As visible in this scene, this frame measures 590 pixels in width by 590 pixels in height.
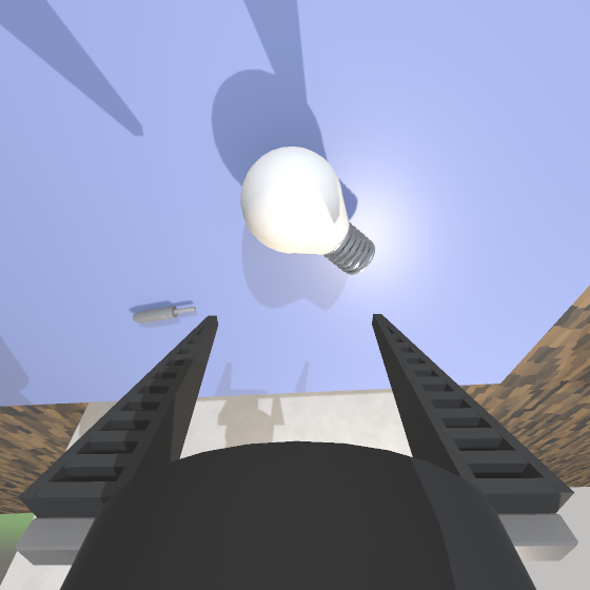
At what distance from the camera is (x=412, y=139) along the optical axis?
0.546ft

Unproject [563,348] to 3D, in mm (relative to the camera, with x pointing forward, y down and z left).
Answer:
(1600, 288, -1453)

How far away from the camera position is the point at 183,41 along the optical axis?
0.134 m

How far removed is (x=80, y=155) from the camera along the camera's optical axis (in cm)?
16.6

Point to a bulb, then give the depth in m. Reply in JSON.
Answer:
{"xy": [302, 209], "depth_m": 0.137}

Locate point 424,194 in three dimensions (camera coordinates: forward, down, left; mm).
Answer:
(190, -65, -83)

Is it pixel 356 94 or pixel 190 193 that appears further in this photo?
pixel 190 193

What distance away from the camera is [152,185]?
0.180 metres

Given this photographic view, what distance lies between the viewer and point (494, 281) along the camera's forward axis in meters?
0.246

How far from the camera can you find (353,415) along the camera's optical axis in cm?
69.6

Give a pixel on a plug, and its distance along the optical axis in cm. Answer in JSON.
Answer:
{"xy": [160, 314], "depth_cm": 24.7}

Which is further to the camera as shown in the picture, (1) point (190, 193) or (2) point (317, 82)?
(1) point (190, 193)

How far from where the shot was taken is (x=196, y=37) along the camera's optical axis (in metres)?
0.133

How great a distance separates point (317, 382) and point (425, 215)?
9.02 inches

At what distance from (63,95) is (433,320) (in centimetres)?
30.5

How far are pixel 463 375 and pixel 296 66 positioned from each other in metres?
0.356

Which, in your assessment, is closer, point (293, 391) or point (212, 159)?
point (212, 159)

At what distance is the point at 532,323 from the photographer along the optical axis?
28.8cm

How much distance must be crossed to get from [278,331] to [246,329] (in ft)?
0.102
